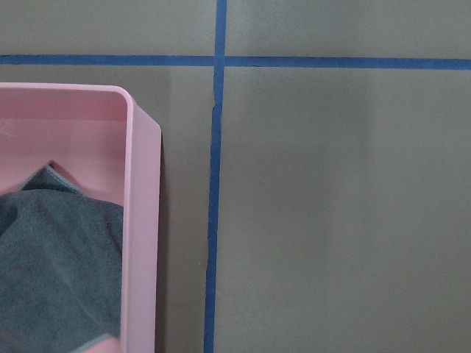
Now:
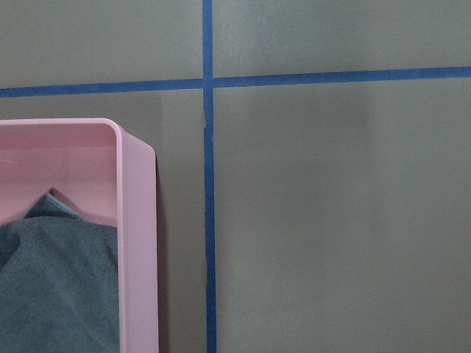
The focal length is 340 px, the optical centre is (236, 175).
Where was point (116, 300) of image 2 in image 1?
[115, 278]
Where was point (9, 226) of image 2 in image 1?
[6, 197]
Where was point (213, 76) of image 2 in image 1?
[225, 54]
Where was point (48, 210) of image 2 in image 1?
[47, 183]
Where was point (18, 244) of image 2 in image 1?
[15, 216]
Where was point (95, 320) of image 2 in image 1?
[91, 298]
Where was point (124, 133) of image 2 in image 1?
[135, 104]
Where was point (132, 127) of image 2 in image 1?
[138, 102]
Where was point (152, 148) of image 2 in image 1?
[158, 125]
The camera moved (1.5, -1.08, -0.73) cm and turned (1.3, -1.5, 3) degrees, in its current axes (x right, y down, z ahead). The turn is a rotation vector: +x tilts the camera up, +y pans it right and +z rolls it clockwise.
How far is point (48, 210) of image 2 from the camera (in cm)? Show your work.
Same point in image 1: (47, 183)
Lens distortion: small
Corrected for the turn = (47, 183) rotated by (-1.3, 1.5, -3) degrees = (59, 200)
Parallax in x = 59 - 48 = 11 px
Pixels from centre = 59 - 236 = -177 px
Depth = (focal length * move right - pixels from centre * move ahead) / parallax = (340 * 1.5 - (-177) * (-0.73)) / 11 = (510 - 129.21) / 11 = 380.79 / 11 = 34.6 cm
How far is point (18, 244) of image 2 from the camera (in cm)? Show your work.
Same point in image 1: (15, 216)
Lens distortion: small
Corrected for the turn = (15, 216) rotated by (-1.3, 1.5, -3) degrees = (29, 234)
Parallax in x = 29 - 18 = 11 px
Pixels from centre = 29 - 236 = -207 px
Depth = (focal length * move right - pixels from centre * move ahead) / parallax = (340 * 1.5 - (-207) * (-0.73)) / 11 = (510 - 151.11) / 11 = 358.89 / 11 = 32.6 cm
